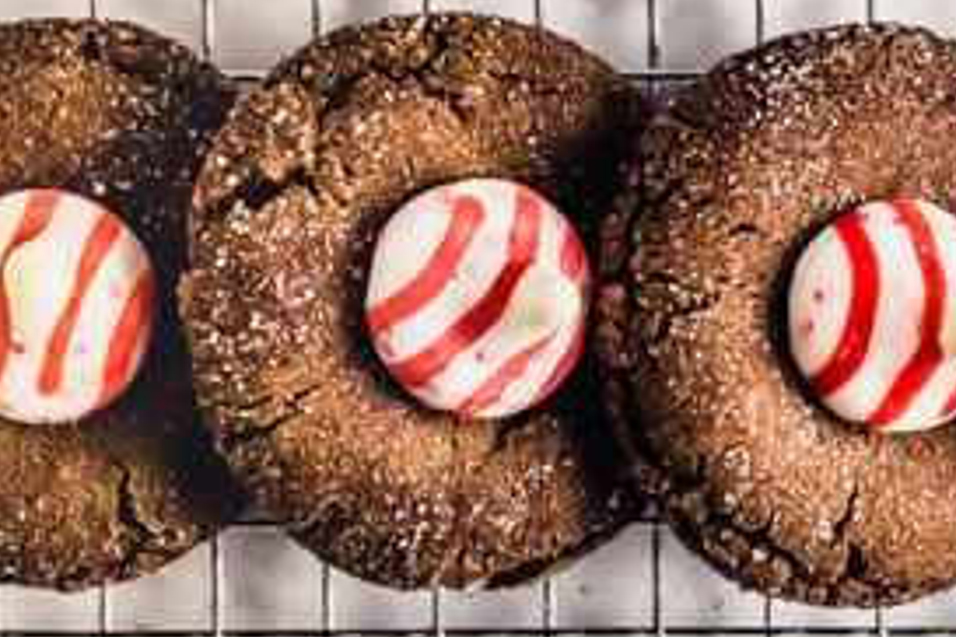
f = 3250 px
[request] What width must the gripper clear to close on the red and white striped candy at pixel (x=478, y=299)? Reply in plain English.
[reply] Best guess: 0.022 m.
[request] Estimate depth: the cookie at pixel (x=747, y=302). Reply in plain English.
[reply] Maybe 0.298 m.
